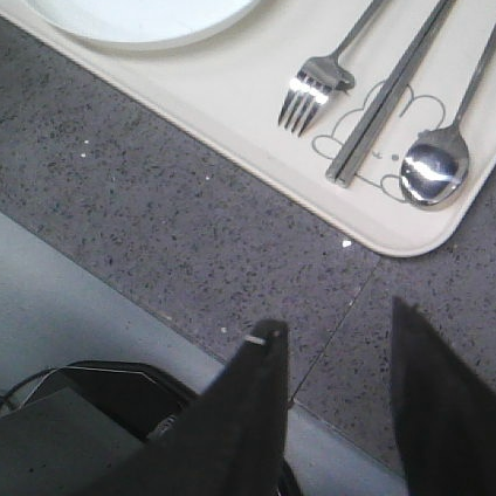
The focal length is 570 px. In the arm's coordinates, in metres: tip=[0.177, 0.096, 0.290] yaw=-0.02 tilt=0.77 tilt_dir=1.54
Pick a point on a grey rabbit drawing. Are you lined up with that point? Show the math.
Grey rabbit drawing: at (392, 126)
Spot straight below the gripper: (344, 417)
Offset right in the picture ≈ 0.033 m
Offset up in the picture ≈ 0.163 m
Picture right, in the arm's axes = (cos(yaw), sin(yaw)) = (cos(-0.02), sin(-0.02)) = (1.000, -0.020)
Picture up, in the arm's axes = (-sin(yaw), cos(yaw)) = (0.020, 1.000)
Move = offset right · picture right + offset up · picture up = 0.033 · (1.000, -0.020) + 0.163 · (0.020, 1.000) = (0.036, 0.162) m
New position = tip + move = (0.177, 0.096) + (0.036, 0.162) = (0.213, 0.258) m
Distance to move = √(0.036² + 0.162²) = 0.166 m
Lined up (within 0.02 m)? 0.166 ≥ 0.02, so no
